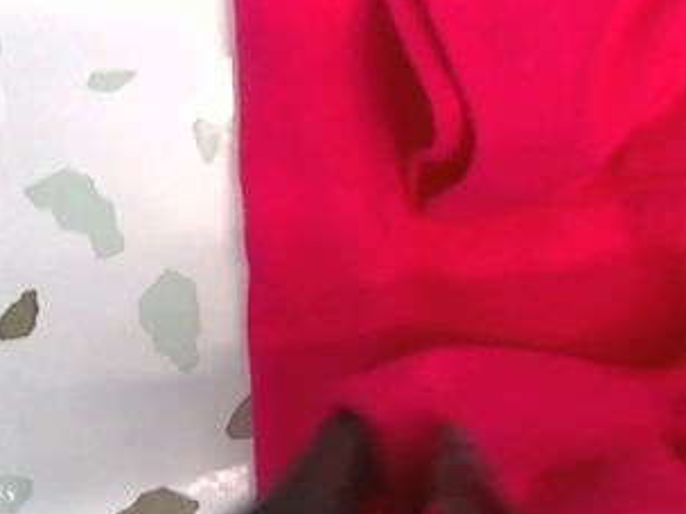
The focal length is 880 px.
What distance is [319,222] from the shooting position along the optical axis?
17.1 centimetres

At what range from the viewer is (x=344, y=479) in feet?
0.366

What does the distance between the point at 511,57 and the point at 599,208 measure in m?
0.038

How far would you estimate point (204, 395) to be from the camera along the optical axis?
7.01 inches

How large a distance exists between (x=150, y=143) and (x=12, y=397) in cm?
5.4

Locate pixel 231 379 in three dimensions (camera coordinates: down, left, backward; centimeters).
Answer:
(2.5, 2.2, -17.9)

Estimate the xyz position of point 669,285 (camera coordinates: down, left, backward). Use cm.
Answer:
(0.6, -7.0, -18.4)

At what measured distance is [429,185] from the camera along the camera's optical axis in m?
0.174

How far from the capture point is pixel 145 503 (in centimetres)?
17.9

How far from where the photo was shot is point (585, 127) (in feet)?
0.562

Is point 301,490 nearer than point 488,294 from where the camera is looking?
Yes

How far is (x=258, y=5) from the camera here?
0.165 meters

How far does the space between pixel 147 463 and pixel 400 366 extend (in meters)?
0.054

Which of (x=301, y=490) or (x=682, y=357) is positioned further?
(x=682, y=357)

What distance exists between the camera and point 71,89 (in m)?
0.164

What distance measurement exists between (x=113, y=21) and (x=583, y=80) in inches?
3.46

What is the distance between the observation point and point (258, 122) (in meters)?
0.168

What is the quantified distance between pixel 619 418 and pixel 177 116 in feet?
0.338

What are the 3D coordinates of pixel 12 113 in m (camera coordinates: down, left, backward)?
(-0.025, 0.058, -0.163)

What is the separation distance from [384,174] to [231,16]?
1.60 inches
